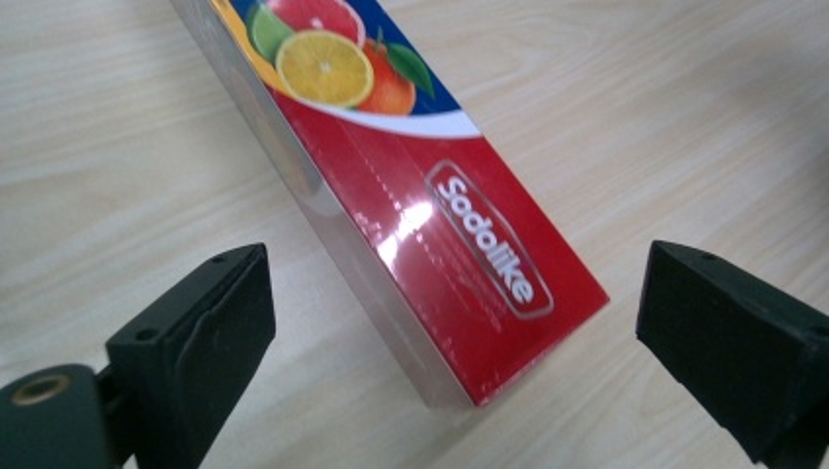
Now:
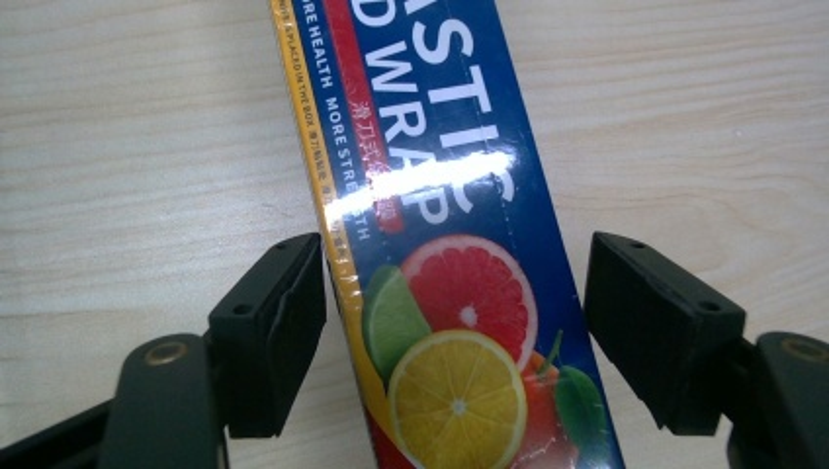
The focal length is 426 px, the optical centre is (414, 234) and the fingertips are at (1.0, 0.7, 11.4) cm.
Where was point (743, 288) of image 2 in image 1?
[539, 79]
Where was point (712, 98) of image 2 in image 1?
out of view
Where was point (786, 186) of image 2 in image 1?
[542, 20]
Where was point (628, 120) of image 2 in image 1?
out of view
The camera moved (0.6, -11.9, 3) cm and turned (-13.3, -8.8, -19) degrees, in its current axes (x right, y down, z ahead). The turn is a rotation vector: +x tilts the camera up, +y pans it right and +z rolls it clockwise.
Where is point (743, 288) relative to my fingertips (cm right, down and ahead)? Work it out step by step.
Same point in image 1: (539, 79)
Lens distortion: small
Without the rotation = (539, 79) rotated by (13.3, 8.8, 19) degrees = (704, 13)
Parallax in y = 13 - 288 = -275 px
Pixels from centre = 13 - 234 = -221 px
Depth = (focal length * move down - pixels from centre * move ahead) / parallax = (426 * (-11.9) - (-221) * 3) / (-275) = (-5069.4 - (-663)) / (-275) = -4406.4 / (-275) = 16.0 cm
Right of the camera = (x - centre x) * depth / focal length = (743 - 414) * 16.0 / 426 = 12.4 cm
Down from the camera = (y - centre y) * depth / focal length = (288 - 234) * 16.0 / 426 = 2.0 cm
Offset = (right, down, depth) - fingertips = (12.4, 2.0, 16.0) - (1.0, 0.7, 11.4) = (11.4, 1.3, 4.6) cm
Between the fingers? no
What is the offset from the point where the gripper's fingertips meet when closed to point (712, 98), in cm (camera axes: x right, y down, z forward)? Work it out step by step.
Same point in image 1: out of view, so can't triangulate
Depth ≈ 16.4 cm
Right of the camera = (x - centre x) * depth / focal length = (712 - 414) * 16.4 / 426 = 11.5 cm
Down from the camera = (y - centre y) * depth / focal length = (98 - 234) * 16.4 / 426 = -5.2 cm
Offset = (right, down, depth) - fingertips = (11.5, -5.2, 16.4) - (1.0, 0.7, 11.4) = (10.5, -5.9, 5.0) cm
Between the fingers? no
